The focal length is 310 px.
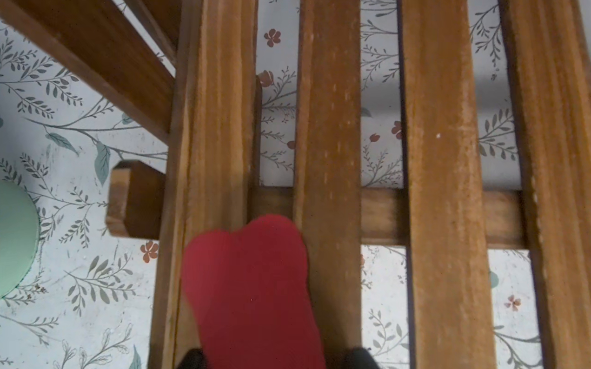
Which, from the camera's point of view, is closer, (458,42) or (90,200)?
(458,42)

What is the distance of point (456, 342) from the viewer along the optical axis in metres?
0.100

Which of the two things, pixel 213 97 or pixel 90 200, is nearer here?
pixel 213 97

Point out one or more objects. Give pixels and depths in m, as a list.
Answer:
- red eraser (252, 319): 0.090 m
- wooden shelf (446, 150): 0.112 m

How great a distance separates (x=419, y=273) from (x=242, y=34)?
0.105 m

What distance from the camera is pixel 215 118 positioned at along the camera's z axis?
0.389 feet

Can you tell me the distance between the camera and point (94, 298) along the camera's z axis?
25.2 cm

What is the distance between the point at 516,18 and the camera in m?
0.121

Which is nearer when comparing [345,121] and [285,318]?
[285,318]

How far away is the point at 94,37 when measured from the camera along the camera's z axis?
79 millimetres

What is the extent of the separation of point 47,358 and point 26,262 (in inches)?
3.04

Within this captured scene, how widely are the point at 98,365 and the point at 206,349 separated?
22.5 cm

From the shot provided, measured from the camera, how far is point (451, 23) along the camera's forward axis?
0.121 meters

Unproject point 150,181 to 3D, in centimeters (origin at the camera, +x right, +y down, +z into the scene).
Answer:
(-5.1, -0.1, 10.6)

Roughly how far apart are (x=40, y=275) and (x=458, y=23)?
13.45 inches

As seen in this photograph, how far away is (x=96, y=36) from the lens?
0.080 metres

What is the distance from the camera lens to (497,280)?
0.801 ft

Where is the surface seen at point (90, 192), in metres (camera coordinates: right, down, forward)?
(-0.187, 0.007, 0.271)
